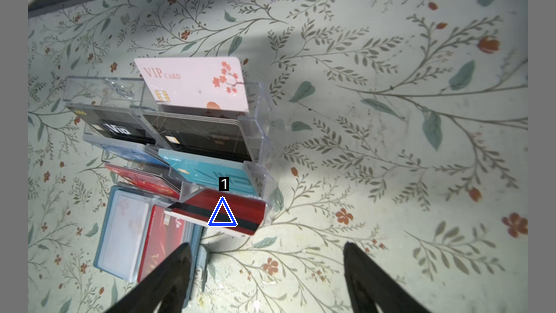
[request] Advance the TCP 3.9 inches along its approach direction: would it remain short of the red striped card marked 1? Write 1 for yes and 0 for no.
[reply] 0
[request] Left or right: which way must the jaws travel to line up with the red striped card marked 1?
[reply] Left
